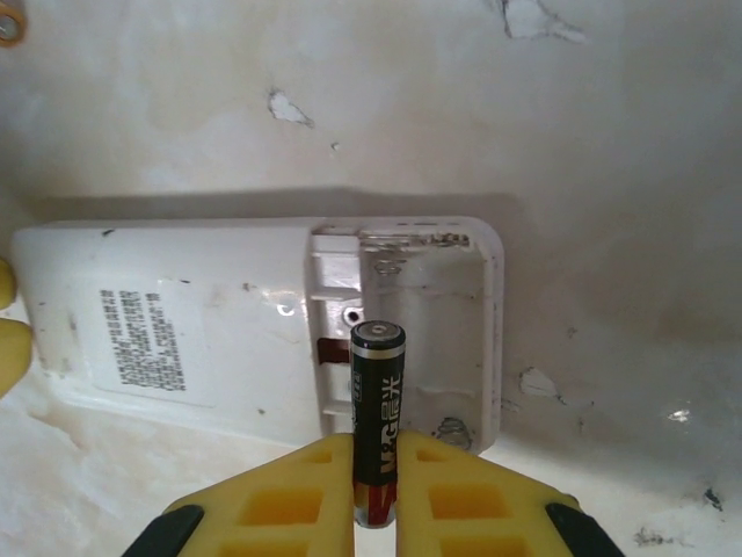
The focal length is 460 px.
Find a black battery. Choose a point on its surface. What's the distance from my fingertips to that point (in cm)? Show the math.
Where the fingertips would meet: at (374, 455), depth ≈ 9.3 cm
Black battery: at (378, 395), depth ≈ 8.4 cm
Ahead = object depth − fingertip depth = 8.4 − 9.3 = -0.9 cm
Right of the fingertips ≈ 0.1 cm
Down from the fingertips ≈ -1.5 cm
Straight-line distance = √(ahead² + right² + down²) = √((-0.9)² + 0.1² + (-1.5)²) = 1.8 cm
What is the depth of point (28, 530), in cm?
18.3
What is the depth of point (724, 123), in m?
0.077
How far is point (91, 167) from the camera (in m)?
0.123
